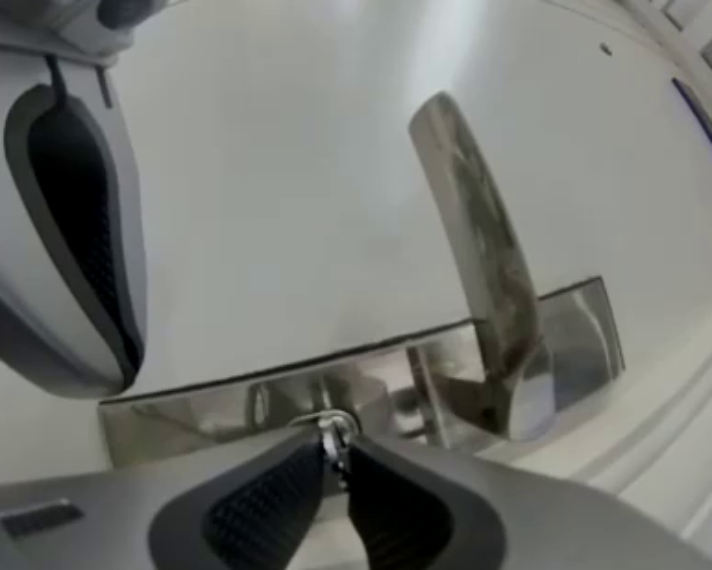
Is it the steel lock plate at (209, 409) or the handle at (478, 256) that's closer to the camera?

the handle

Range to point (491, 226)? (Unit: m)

0.090 metres

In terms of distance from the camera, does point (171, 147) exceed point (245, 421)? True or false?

true

